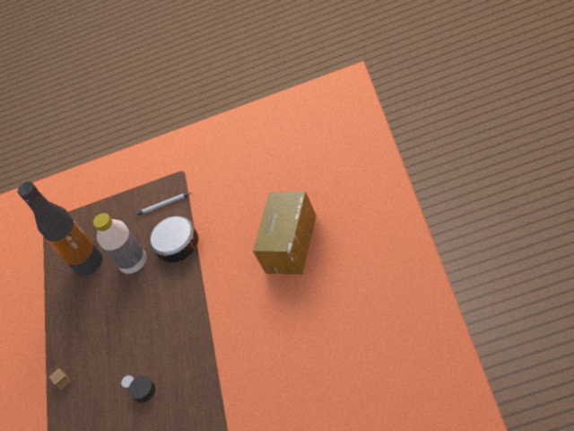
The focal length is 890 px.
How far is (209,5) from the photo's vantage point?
129.45 inches

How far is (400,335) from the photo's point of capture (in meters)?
1.40

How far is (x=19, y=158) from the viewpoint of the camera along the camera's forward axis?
3.09 m

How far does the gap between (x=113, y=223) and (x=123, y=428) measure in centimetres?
35.4

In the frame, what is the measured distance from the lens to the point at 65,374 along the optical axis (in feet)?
5.05

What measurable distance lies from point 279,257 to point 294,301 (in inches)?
3.08

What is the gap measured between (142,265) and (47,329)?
20.4 centimetres

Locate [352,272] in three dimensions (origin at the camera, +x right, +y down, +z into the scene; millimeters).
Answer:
(110, 95, 1493)

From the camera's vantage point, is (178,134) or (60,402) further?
(178,134)

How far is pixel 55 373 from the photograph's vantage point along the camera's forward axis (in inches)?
59.93

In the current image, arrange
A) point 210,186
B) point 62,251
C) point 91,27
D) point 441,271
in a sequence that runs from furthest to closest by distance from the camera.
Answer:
point 91,27 > point 210,186 > point 62,251 > point 441,271

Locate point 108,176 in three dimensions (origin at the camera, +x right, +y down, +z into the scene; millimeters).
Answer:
(-361, -79, 1804)

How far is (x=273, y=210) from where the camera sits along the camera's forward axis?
1529 mm

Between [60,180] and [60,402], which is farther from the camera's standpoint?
[60,180]

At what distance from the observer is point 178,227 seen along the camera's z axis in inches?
63.69

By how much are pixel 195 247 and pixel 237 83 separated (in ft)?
4.80

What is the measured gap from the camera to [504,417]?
2.05m
